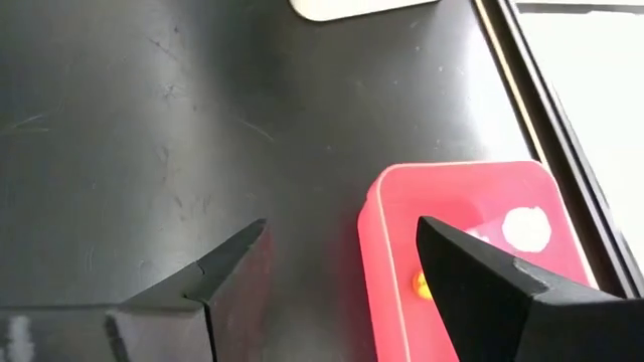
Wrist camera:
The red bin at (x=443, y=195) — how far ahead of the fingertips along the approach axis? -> Estimated 13.3 centimeters.
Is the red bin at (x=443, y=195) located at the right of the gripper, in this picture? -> Yes
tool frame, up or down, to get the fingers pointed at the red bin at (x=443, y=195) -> Move down.
